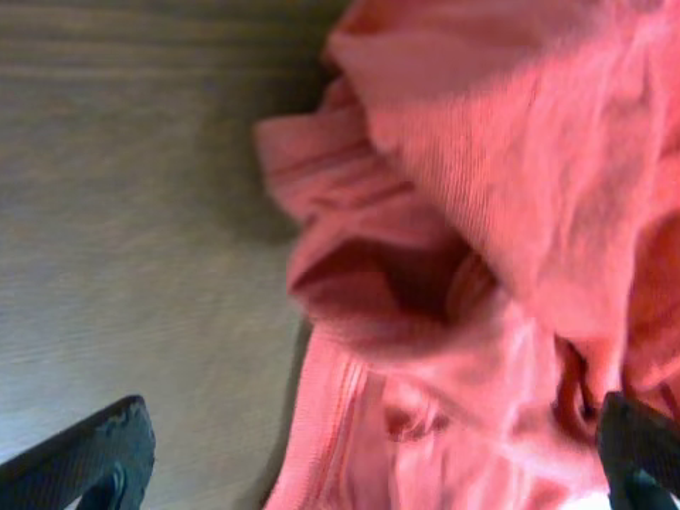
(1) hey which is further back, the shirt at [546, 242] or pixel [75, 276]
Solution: Pixel [75, 276].
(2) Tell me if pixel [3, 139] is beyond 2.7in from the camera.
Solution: Yes.
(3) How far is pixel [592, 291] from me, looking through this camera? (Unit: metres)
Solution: Approx. 0.108m.
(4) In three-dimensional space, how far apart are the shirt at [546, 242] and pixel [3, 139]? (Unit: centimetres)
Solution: Approx. 13.7cm.
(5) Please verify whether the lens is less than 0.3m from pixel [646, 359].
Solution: Yes.
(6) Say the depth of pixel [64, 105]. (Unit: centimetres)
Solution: Approx. 12.4cm.
